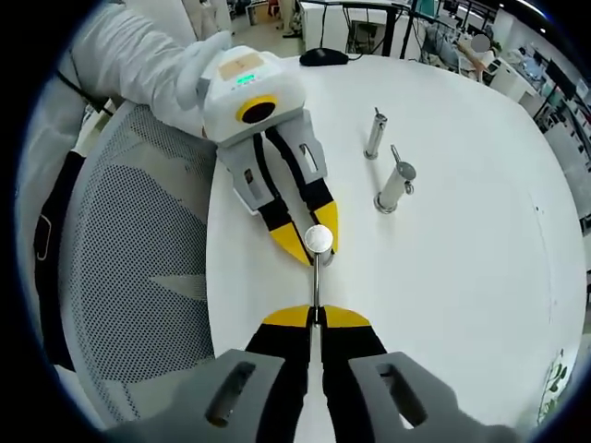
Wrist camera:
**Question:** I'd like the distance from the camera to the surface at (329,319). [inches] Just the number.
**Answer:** 3.6

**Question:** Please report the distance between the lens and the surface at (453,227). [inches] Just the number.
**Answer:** 7.5

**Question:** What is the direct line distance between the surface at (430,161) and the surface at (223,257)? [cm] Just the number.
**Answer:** 29.1

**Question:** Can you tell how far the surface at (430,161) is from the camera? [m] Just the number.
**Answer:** 0.224

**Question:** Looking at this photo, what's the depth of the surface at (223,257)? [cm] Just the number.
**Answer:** 19.5

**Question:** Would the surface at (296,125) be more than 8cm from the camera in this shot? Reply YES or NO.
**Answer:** YES

